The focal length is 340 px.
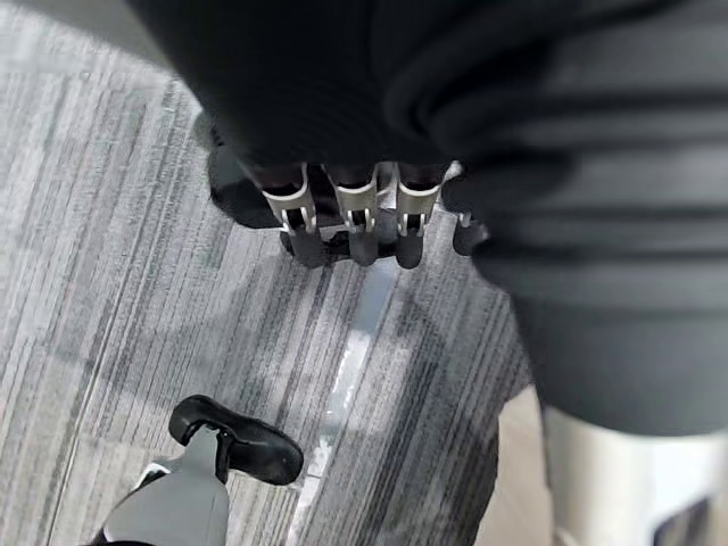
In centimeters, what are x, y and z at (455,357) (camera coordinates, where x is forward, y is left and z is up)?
(52.4, -12.5, -11.2)

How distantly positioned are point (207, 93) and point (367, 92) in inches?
1.23

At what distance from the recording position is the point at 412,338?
0.52 meters

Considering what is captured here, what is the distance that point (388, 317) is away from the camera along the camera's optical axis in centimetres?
51.9

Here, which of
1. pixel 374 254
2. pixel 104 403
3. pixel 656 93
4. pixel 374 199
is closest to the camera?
pixel 656 93

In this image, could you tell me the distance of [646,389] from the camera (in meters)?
0.06

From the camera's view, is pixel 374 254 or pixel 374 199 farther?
pixel 374 254

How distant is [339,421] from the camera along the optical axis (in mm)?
523

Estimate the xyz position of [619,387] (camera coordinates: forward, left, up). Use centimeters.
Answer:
(6.2, -4.4, -1.9)

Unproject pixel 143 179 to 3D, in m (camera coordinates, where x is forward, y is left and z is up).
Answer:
(0.502, 0.333, 0.152)

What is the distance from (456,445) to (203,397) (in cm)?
38.6

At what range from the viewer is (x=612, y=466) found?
6.9 centimetres

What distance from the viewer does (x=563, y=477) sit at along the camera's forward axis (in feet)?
0.25

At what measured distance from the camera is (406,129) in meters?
0.07

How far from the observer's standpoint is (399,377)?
1.715ft

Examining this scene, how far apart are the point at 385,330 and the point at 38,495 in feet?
1.88

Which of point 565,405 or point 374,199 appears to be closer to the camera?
point 565,405

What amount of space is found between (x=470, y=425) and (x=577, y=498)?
0.49 meters

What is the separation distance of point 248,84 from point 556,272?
0.06m

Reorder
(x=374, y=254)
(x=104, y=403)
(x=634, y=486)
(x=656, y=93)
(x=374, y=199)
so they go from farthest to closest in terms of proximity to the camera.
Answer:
1. (x=104, y=403)
2. (x=374, y=254)
3. (x=374, y=199)
4. (x=634, y=486)
5. (x=656, y=93)

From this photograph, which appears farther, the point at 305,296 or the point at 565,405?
the point at 305,296

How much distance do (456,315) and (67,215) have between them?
590 mm

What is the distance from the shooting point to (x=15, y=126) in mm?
496
